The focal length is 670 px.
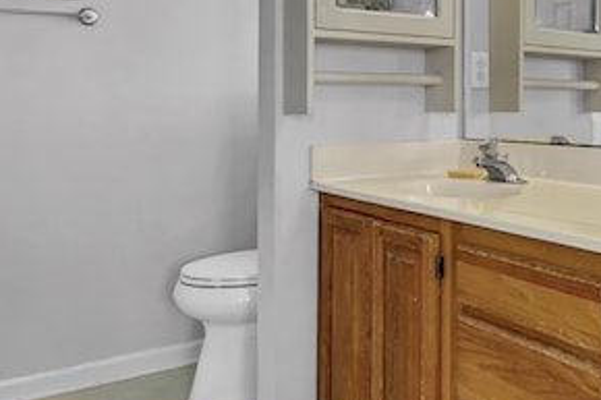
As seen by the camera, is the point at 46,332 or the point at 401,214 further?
the point at 46,332

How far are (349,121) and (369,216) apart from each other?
0.44m

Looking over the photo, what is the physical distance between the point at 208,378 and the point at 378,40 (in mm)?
1379

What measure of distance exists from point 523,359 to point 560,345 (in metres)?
0.12

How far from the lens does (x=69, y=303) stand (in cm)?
290

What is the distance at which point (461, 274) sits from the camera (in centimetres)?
148

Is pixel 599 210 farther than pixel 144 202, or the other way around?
pixel 144 202

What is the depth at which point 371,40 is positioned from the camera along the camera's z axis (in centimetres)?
200

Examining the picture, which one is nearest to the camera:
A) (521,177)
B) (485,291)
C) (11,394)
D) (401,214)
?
(485,291)

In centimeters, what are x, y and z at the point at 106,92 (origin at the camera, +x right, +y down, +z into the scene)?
(-74, -44, 284)

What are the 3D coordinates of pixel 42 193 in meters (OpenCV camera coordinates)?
(-0.94, -0.04, 2.81)

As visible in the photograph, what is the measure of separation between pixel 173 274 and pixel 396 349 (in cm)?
151

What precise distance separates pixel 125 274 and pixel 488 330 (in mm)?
1894

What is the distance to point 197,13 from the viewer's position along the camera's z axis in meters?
2.94

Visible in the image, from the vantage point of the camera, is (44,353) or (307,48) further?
(44,353)

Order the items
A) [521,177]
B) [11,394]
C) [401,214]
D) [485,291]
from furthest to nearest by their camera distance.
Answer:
[11,394], [521,177], [401,214], [485,291]

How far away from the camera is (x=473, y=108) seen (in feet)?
7.29

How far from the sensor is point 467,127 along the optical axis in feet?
7.39

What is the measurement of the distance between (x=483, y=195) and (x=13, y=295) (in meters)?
1.82

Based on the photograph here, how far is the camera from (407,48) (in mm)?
2212

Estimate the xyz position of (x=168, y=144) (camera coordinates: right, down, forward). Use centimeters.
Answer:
(-53, -24, 298)

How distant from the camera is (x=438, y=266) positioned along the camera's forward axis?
156 cm

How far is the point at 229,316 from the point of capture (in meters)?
2.52
